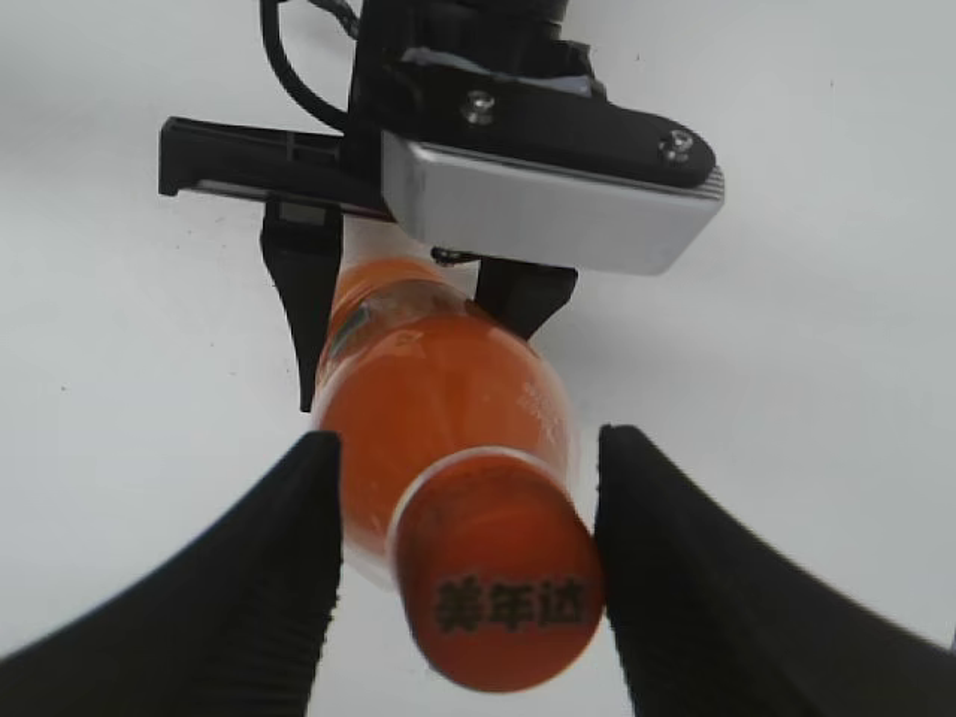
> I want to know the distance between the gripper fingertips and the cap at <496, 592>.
21 millimeters.
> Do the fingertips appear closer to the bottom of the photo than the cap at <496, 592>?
No.
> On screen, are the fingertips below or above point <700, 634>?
Above.
